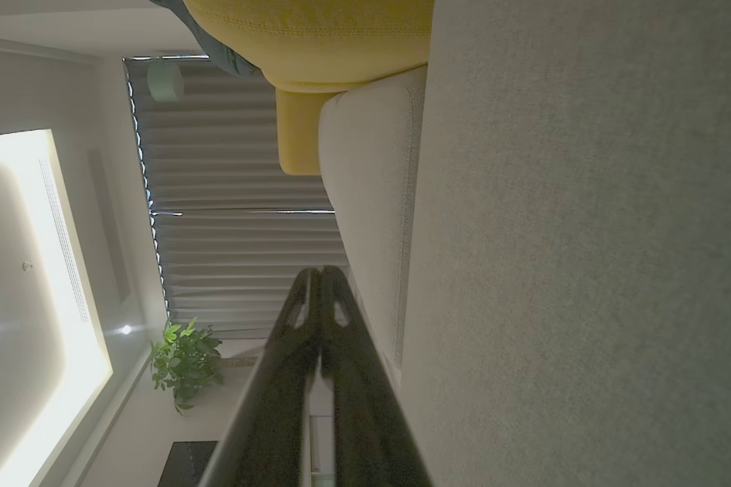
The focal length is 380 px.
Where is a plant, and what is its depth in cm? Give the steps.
Pixel: (187, 355)
Edge pixels: (155, 384), (213, 338)
Size in pixels = √((213 − 155)² + (384 − 338)²) = 74 px
True size ≈ 70.7 cm
Depth = focal length × true size ÷ size in pixels = 380 × 70.7 ÷ 74 = 363.1 cm
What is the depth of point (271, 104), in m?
3.605
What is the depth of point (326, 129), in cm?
196.3
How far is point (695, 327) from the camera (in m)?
0.116
